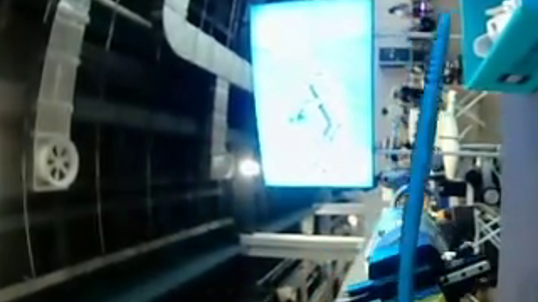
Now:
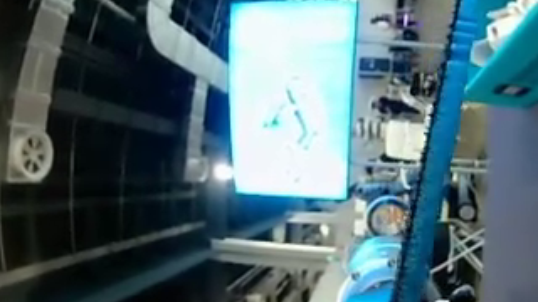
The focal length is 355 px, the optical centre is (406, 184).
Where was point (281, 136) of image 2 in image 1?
[307, 130]
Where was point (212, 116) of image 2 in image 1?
[236, 114]
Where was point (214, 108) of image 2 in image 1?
[237, 105]
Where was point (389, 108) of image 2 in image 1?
[411, 96]
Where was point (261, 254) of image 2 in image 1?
[290, 247]
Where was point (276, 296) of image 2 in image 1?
[307, 288]
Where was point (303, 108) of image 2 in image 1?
[326, 101]
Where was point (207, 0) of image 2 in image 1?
[222, 0]
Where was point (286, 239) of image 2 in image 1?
[315, 231]
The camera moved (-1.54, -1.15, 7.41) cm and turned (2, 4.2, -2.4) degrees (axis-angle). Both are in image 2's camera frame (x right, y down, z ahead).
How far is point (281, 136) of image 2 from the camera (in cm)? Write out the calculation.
Match in image 1: (307, 130)
Lens distortion: too large to triangulate
Estimated depth ≈ 169.3 cm
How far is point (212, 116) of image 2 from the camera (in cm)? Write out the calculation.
Match in image 1: (236, 114)
Lens distortion: too large to triangulate
Estimated depth ≈ 612.1 cm
